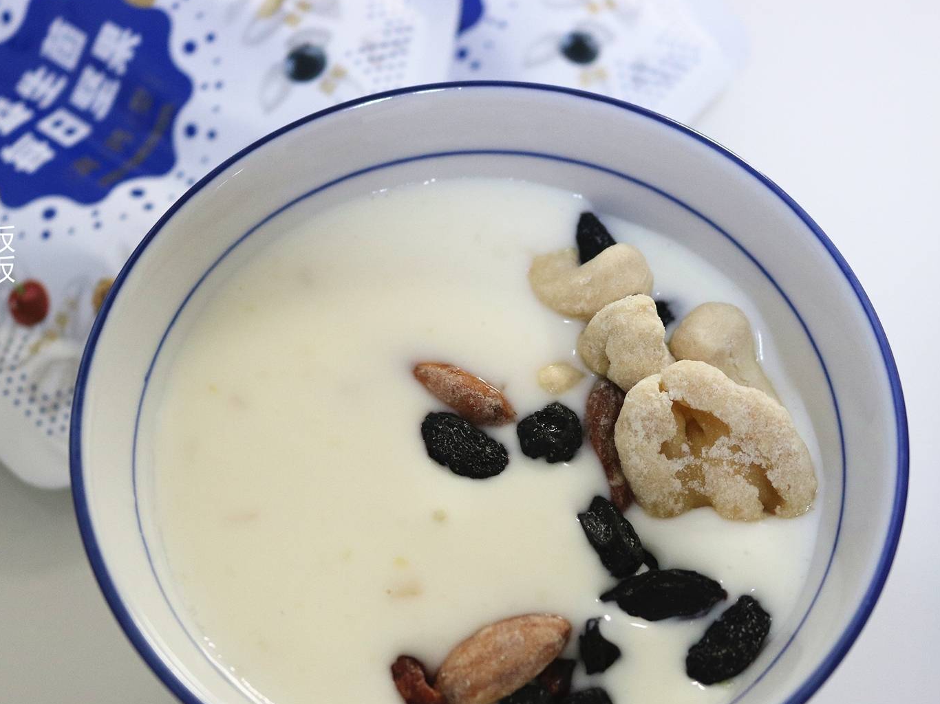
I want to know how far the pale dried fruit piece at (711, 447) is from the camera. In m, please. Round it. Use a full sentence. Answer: From the lens, the pale dried fruit piece at (711, 447) is about 0.20 metres away.
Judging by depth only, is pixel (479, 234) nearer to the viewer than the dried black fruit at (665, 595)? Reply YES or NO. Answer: NO.
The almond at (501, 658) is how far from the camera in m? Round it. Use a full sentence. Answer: The distance between the lens and the almond at (501, 658) is 0.19 metres.
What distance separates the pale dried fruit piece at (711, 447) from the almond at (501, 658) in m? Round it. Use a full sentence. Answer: The pale dried fruit piece at (711, 447) and the almond at (501, 658) sit about 0.05 metres from each other.
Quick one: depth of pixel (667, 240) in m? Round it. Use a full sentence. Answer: The camera sees pixel (667, 240) at a depth of 0.22 metres.
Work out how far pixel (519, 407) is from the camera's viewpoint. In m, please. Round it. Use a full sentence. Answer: Looking through the camera, pixel (519, 407) is about 0.21 metres away.
